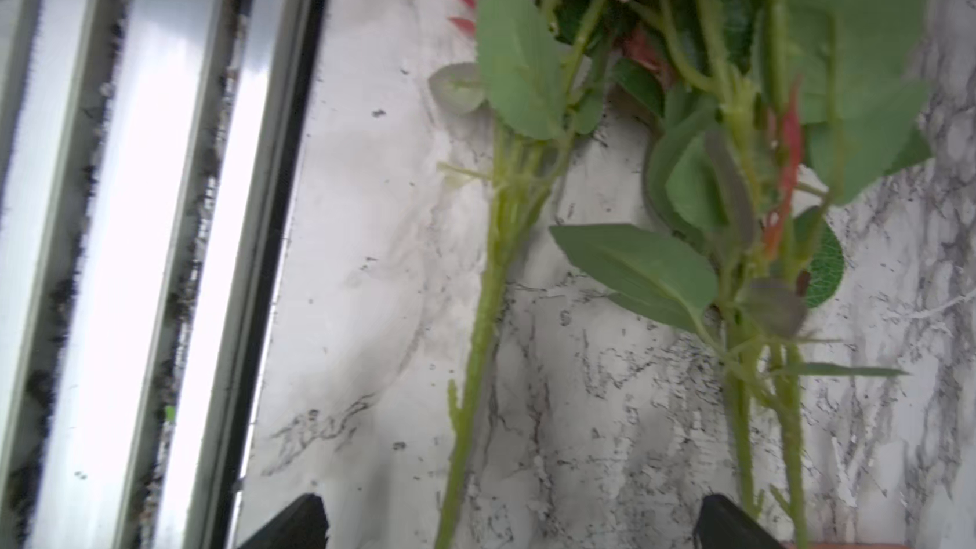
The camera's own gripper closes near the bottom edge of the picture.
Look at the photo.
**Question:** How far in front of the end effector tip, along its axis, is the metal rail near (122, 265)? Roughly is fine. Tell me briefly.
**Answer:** 47 mm forward.

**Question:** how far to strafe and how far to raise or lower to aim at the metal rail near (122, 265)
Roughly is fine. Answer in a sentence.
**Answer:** Move 121 mm to the left and 44 mm up to align with the metal rail near (122, 265).

